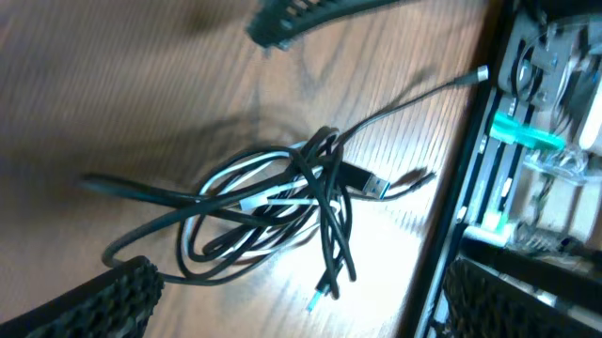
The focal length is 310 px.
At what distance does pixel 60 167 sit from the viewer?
22.9cm

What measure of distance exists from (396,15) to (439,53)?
0.057m

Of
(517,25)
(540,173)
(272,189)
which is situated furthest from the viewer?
(540,173)

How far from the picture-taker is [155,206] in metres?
0.245

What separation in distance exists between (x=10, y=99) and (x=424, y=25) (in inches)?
13.81

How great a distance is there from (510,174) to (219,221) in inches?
10.95

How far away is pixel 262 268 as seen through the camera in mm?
265

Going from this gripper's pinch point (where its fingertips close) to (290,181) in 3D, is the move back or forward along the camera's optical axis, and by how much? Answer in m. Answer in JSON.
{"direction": "forward", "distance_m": 0.066}

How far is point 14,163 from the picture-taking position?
22.3 cm

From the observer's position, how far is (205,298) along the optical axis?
25.5 centimetres

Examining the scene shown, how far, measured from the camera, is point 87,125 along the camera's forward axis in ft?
0.764

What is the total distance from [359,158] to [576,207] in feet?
0.825

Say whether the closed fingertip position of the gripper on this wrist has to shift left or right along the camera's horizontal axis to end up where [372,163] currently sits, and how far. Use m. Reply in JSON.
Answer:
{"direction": "right", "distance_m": 0.065}

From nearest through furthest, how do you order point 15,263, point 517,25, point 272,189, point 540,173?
point 272,189
point 15,263
point 517,25
point 540,173

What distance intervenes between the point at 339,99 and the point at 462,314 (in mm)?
217

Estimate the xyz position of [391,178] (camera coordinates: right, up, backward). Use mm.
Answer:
(84, -9, -290)

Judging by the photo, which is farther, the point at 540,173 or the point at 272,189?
the point at 540,173

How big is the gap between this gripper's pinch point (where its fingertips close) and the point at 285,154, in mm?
167

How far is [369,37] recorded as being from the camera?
0.282m

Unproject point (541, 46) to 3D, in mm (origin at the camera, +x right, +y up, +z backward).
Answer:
(222, 115, -282)

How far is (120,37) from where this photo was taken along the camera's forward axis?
237 millimetres

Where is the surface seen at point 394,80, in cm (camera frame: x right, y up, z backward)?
(8.6, 8.4, -28.8)

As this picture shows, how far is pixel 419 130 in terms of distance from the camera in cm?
29.5

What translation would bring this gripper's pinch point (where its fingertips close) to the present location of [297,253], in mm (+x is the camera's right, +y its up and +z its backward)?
(-4, -42, -176)

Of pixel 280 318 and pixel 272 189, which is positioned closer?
pixel 272 189

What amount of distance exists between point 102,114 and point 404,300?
0.313 m

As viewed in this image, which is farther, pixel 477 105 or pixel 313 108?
pixel 477 105
